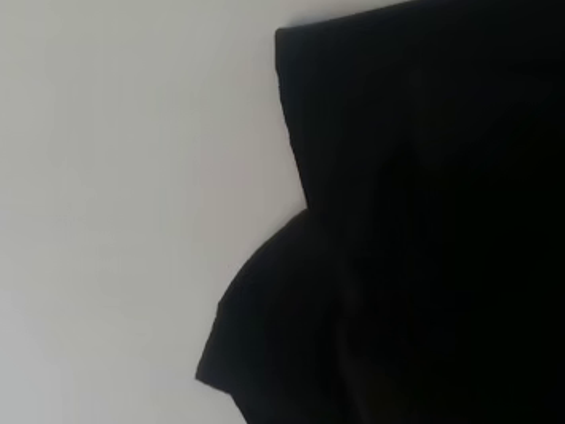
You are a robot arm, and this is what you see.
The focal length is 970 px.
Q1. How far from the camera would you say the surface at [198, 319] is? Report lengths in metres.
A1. ~0.243 metres

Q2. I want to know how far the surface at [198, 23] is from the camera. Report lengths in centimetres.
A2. ~23.9 centimetres

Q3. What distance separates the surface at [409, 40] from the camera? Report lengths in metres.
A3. ~0.244 metres

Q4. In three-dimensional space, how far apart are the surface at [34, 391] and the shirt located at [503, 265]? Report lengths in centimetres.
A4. ~12.1 centimetres

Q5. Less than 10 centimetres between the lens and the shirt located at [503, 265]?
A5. no

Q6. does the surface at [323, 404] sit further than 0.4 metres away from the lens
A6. no

